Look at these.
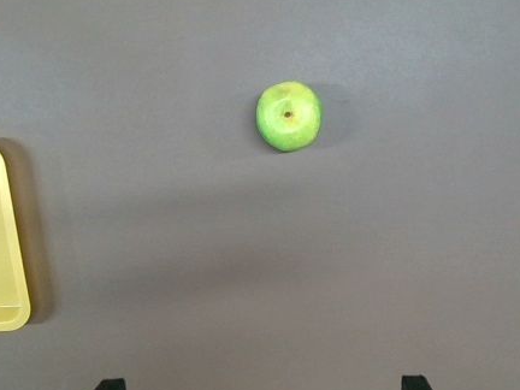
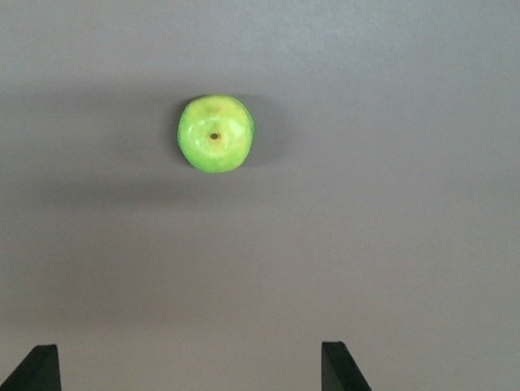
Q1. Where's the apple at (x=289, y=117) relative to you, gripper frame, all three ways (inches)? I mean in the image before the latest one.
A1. 0 inches to the right, then 5 inches up, then 15 inches forward

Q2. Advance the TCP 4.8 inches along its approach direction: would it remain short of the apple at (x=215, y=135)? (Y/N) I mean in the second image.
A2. Y

